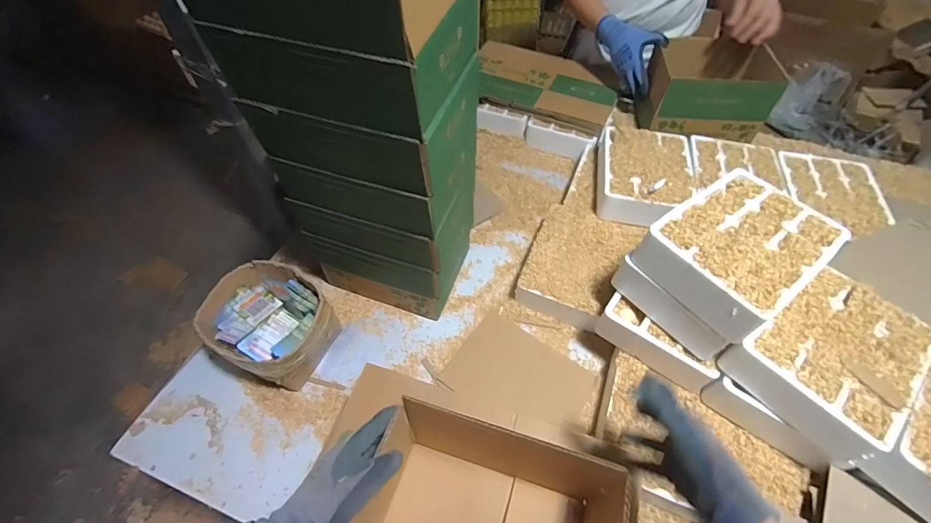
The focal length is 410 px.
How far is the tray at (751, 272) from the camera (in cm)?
60.3
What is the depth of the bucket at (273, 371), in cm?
72.3
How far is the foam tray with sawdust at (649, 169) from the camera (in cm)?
89.2
